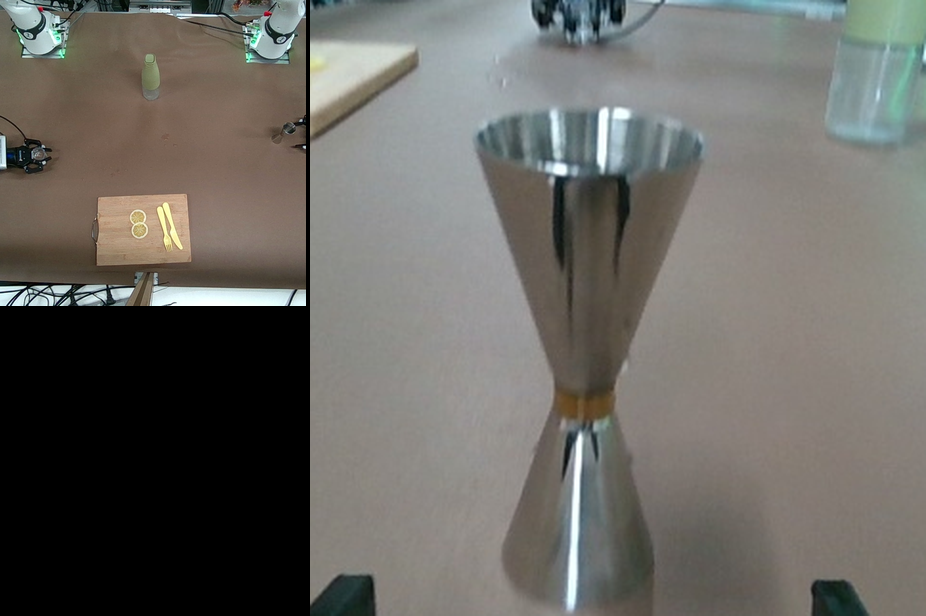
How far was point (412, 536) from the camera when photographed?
7.99 inches

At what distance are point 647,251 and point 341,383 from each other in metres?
0.165

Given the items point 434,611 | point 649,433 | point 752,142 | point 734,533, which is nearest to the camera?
point 434,611

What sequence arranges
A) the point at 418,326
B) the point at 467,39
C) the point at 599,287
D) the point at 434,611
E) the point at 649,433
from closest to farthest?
the point at 599,287 → the point at 434,611 → the point at 649,433 → the point at 418,326 → the point at 467,39

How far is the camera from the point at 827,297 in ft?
1.167

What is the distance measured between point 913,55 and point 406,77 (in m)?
0.487

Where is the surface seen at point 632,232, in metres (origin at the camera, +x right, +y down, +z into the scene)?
(0.003, -0.014, 0.141)

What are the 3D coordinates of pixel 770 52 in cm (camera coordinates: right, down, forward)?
(22.7, -38.1, 109.8)

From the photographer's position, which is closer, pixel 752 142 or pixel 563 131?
pixel 563 131

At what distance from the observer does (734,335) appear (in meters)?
0.317

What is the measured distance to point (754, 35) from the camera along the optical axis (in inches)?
50.63

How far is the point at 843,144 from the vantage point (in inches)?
24.74

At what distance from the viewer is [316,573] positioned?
0.190 meters

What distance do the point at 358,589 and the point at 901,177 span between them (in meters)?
0.508

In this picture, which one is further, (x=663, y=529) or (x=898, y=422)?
(x=898, y=422)

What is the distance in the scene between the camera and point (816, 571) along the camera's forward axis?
0.652 feet

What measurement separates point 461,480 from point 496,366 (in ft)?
0.219

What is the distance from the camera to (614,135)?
16.5cm

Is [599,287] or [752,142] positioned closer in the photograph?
[599,287]

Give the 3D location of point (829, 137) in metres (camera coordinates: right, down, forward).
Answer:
(0.186, -0.151, 0.646)

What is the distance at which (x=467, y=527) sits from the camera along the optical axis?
0.679 feet

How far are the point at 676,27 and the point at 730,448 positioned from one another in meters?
1.218

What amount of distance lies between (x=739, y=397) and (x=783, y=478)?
0.047 metres
